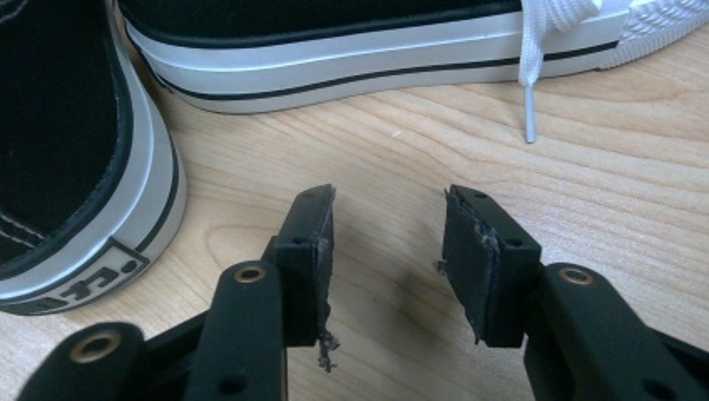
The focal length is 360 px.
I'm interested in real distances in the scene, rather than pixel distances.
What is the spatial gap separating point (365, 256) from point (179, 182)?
0.200ft

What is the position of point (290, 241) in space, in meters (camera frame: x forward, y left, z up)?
(0.071, 0.012, -0.008)

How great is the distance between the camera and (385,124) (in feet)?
0.433

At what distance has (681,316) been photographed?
0.332 feet

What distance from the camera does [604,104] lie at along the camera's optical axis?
134 millimetres

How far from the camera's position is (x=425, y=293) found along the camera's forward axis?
106mm

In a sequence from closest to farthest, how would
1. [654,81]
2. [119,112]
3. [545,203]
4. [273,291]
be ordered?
1. [273,291]
2. [119,112]
3. [545,203]
4. [654,81]

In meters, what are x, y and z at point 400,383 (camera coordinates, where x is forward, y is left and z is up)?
(0.096, -0.013, -0.048)

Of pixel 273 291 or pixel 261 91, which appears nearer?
pixel 273 291

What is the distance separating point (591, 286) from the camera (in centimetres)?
6.4

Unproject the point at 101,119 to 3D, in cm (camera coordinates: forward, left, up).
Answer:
(8.4, 5.9, 1.9)

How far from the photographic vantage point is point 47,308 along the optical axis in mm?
97

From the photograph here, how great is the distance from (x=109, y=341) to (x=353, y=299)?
0.206 feet

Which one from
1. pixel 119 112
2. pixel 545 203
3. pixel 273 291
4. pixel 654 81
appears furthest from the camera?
pixel 654 81

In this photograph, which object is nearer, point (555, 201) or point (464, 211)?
point (464, 211)

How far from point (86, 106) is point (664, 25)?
0.181m

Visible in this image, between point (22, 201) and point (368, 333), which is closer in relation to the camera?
point (22, 201)

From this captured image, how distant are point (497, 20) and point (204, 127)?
4.20 inches

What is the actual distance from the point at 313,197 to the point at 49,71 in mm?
61

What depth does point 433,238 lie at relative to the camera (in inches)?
4.45

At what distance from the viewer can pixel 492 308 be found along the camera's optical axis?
0.072 metres

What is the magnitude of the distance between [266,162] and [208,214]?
0.026 metres

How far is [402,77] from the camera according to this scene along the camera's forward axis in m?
0.131
